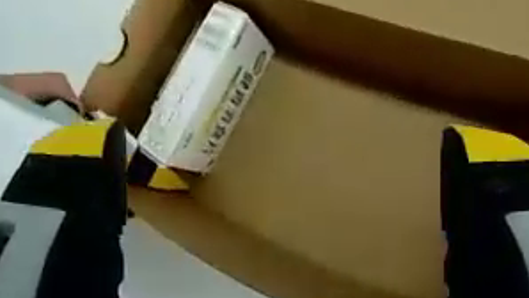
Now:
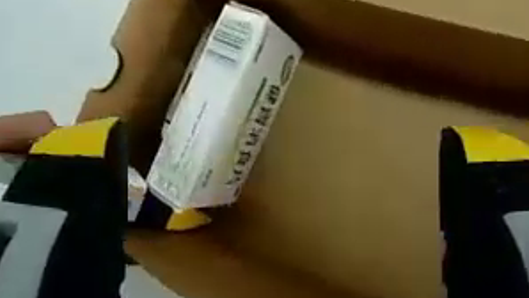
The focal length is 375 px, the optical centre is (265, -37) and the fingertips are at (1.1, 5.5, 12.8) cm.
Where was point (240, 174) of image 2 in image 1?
[215, 146]
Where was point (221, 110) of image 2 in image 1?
[203, 87]
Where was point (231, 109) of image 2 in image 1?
[211, 87]
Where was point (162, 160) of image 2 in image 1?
[152, 124]
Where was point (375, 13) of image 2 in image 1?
[338, 17]
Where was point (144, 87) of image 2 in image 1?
[143, 67]
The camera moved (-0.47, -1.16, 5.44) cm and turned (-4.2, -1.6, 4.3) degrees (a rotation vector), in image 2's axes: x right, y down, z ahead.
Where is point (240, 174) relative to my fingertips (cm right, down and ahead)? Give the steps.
In image 1: (215, 146)
Lens distortion: noticeable, but triangulation still works here
Without the rotation = (215, 146) rotated by (4.2, 1.6, -4.3) degrees = (239, 115)
Disparity in y = 115 - 174 = -59 px
Pixels from centre = 115 - (-37) = 152 px
Depth = (focal length * move down - pixels from centre * move ahead) / disparity = (375 * (-1.16) - 152 * 5.44) / (-59) = (-435 - 826.88) / (-59) = -1261.88 / (-59) = 21.4 cm
Right of the camera: about -1.6 cm
Down from the camera: about 13.7 cm
Offset = (right, down, depth) - fingertips = (-1.6, 13.7, 21.4) - (1.1, 5.5, 12.8) = (-2.7, 8.2, 8.6) cm
Between the fingers? no
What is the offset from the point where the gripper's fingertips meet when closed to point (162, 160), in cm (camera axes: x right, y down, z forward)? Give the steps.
In image 1: (152, 124)
Lens distortion: too large to triangulate
Estimated depth: about 17.6 cm
Right of the camera: about -5.6 cm
Down from the camera: about 10.6 cm
Offset = (right, down, depth) - fingertips = (-5.6, 10.6, 17.6) - (1.1, 5.5, 12.8) = (-6.7, 5.1, 4.8) cm
Between the fingers? no
